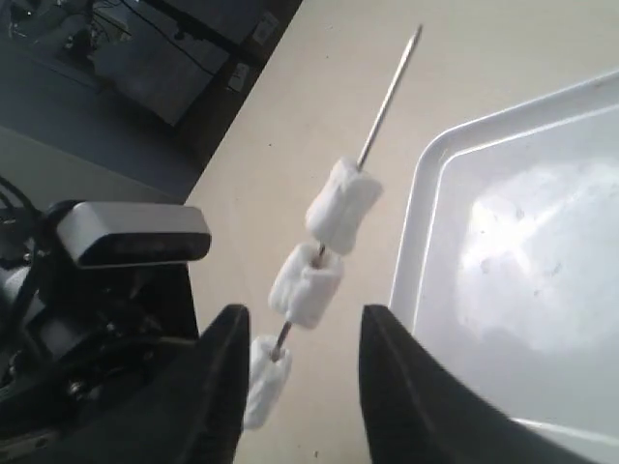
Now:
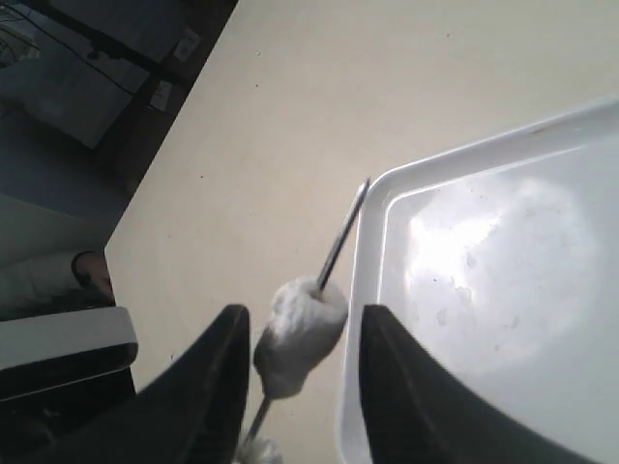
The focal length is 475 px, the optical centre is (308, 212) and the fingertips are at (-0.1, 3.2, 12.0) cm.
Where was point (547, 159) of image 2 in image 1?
[606, 113]
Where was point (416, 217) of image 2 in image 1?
[469, 175]
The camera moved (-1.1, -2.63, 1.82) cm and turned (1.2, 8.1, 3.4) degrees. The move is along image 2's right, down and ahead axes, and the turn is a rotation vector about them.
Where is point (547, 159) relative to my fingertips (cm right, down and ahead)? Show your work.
In image 1: (606, 113)
Lens distortion: small
Corrected for the turn = (606, 113) rotated by (-1.2, -8.1, -3.4) degrees = (513, 116)
Shift in y = 116 - 159 = -43 px
Pixels from centre = 116 - 212 = -96 px
Depth = (focal length × move down - pixels from centre × move ahead) / shift = (475 × (-2.63) - (-96) × 1.82) / (-43) = (-1249.25 - (-174.72)) / (-43) = -1074.53 / (-43) = 25.0 cm
Right of the camera ≈ 12.5 cm
Down from the camera ≈ -2.7 cm
From the fingertips = (right, down, depth) - fingertips = (12.5, -2.7, 25.0) - (-0.1, 3.2, 12.0) = (12.6, -5.9, 13.0) cm
Is that point where the fingertips would close? no
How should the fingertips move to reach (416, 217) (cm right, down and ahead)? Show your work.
In image 1: (469, 175)
Lens distortion: small
Corrected for the turn = (469, 175) rotated by (-1.2, -8.1, -3.4) degrees = (395, 179)
Shift in y = 179 - 217 = -38 px
Pixels from centre = 179 - 212 = -33 px
Depth = (focal length × move down - pixels from centre × move ahead) / shift = (475 × (-2.63) - (-33) × 1.82) / (-38) = (-1249.25 - (-60.06)) / (-38) = -1189.19 / (-38) = 31.3 cm
Right of the camera = (x - centre x) × depth / focal length = (416 - 308) × 31.3 / 475 = 7.1 cm
Down from the camera = (y - centre y) × depth / focal length = (217 - 212) × 31.3 / 475 = 0.3 cm
From the fingertips = (right, down, depth) - fingertips = (7.1, 0.3, 31.3) - (-0.1, 3.2, 12.0) = (7.2, -2.9, 19.3) cm
Is that point where the fingertips would close? no
